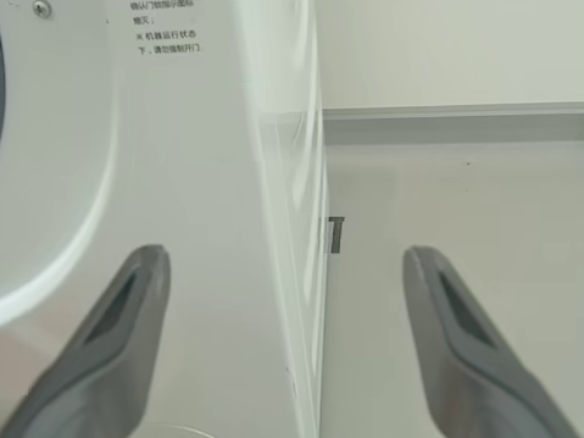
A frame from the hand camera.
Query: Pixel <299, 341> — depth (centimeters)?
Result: It's 41.3 centimeters away.
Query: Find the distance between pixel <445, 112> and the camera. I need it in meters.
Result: Its depth is about 0.924 meters.
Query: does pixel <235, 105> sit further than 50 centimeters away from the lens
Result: no
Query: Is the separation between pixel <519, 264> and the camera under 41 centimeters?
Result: no
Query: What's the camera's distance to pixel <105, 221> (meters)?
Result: Roughly 0.317 meters.
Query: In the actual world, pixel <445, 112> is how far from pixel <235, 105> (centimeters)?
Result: Around 71.1 centimeters, point to point.
